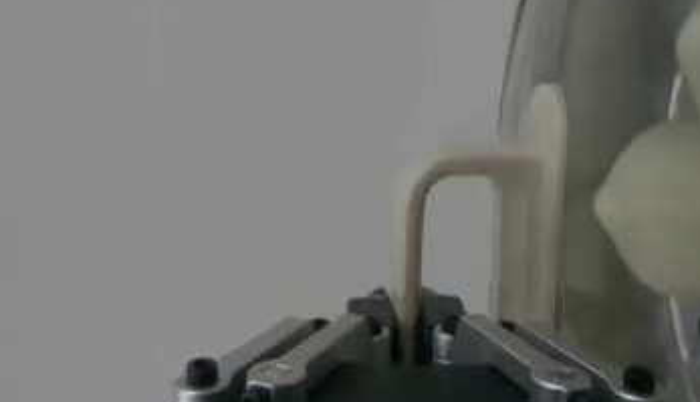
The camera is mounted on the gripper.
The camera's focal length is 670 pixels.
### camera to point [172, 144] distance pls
0.48 m

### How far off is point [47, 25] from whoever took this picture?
0.47 m

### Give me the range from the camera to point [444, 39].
0.46 m

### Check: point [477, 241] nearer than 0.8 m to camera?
yes

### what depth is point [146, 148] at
0.48 m

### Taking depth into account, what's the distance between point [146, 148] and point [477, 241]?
0.25 m

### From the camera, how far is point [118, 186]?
0.48 m

